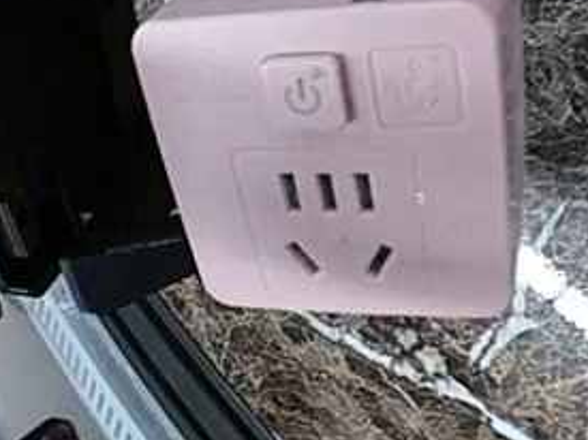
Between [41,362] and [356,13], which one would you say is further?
[41,362]

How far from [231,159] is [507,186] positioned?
0.147ft

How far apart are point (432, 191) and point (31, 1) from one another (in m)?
0.106

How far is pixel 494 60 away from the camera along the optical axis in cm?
9.8

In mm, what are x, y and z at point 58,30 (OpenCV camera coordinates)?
(-59, -45, 172)

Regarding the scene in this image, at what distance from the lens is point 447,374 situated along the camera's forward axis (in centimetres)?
27.1

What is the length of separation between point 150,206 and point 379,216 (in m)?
0.085

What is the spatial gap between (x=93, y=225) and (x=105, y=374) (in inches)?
11.12

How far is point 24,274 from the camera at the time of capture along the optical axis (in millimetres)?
188

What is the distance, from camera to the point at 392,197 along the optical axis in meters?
0.116

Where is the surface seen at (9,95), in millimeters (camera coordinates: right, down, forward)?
(-66, -26, 158)

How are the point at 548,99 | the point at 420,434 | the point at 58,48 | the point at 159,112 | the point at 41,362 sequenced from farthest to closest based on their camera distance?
the point at 41,362, the point at 420,434, the point at 548,99, the point at 58,48, the point at 159,112

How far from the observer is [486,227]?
0.114 meters

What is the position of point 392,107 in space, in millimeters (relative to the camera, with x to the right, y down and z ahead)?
(14, -16, 106)

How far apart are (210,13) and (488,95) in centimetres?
4.4

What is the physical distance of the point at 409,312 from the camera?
0.424ft

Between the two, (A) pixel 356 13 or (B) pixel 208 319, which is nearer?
(A) pixel 356 13

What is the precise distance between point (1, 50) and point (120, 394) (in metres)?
0.317

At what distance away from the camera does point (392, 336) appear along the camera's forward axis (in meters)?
0.286

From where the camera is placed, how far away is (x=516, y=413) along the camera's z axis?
0.825 ft

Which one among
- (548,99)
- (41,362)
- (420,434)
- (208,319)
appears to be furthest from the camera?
(41,362)

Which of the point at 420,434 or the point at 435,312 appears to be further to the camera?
the point at 420,434

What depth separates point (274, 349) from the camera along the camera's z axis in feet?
1.101
